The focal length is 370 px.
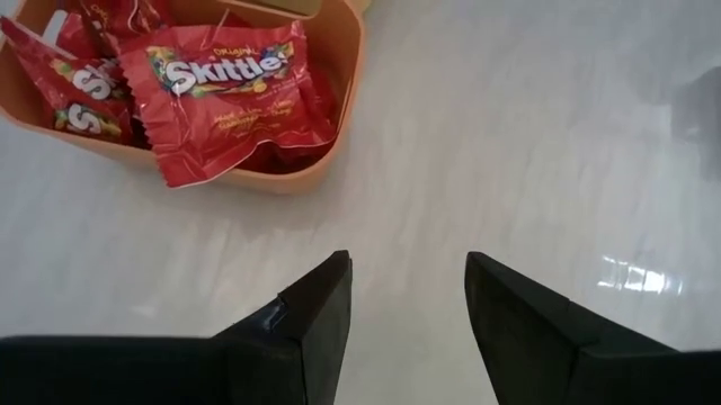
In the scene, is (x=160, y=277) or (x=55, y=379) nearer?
(x=55, y=379)

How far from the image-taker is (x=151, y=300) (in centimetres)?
19.4

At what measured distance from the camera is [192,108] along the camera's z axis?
0.491ft

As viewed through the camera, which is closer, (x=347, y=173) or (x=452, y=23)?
(x=347, y=173)

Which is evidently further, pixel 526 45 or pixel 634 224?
pixel 526 45

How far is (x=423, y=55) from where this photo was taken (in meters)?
0.249

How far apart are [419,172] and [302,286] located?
0.160 meters

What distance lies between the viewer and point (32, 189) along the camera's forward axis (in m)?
0.202

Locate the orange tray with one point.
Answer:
[304,169]

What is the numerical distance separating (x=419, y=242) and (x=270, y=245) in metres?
0.086

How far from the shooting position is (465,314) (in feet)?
0.687

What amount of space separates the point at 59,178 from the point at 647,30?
41.2cm

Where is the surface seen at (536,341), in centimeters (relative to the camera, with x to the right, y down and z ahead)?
(3.1, 2.5, 6.6)

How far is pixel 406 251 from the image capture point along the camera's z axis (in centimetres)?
21.5

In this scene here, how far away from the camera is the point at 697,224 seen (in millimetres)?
239

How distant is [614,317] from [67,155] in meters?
0.337

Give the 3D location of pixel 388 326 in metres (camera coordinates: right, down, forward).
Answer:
(0.013, 0.067, 0.203)

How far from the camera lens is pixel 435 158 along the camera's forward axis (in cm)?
23.1
